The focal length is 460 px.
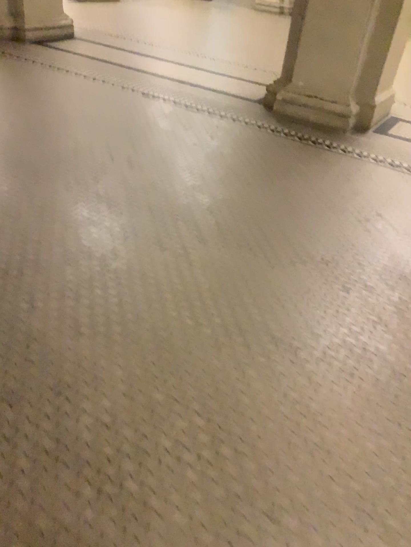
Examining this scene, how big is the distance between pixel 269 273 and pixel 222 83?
354cm

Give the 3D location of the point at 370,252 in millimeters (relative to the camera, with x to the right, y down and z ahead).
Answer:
(863, -81, 2371)

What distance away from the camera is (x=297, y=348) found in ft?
5.60

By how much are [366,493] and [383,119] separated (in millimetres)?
3992

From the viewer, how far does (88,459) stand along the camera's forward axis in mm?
1263

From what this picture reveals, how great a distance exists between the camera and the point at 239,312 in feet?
6.07

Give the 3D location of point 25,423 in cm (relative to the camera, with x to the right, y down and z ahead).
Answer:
(-52, 46, 134)

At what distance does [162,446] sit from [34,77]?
4207 millimetres

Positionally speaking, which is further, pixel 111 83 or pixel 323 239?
pixel 111 83

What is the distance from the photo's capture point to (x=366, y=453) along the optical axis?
1369mm

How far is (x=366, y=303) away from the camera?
1997 mm

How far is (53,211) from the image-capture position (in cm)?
236

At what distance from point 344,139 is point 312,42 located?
855mm

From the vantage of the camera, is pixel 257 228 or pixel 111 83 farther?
pixel 111 83

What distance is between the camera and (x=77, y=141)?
10.5 ft

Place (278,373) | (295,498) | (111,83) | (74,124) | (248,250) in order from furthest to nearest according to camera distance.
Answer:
1. (111,83)
2. (74,124)
3. (248,250)
4. (278,373)
5. (295,498)

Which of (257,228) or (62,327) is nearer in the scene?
(62,327)

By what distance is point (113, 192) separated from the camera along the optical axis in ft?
8.56

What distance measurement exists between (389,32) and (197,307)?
3277 mm

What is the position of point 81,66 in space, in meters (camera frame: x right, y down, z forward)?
(-1.33, -2.18, 4.91)

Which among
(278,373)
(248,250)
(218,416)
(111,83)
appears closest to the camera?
(218,416)

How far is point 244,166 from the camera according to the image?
315 cm

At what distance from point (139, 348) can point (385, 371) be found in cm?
90
